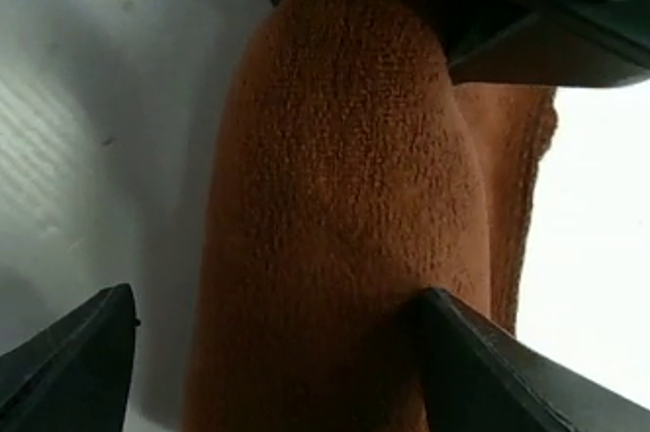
lateral gap from the gripper to the rust-brown terry-cloth towel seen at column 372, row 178: 1.8 centimeters right.
the rust-brown terry-cloth towel along-axis offset from the fingertips: 1.5 centimeters.
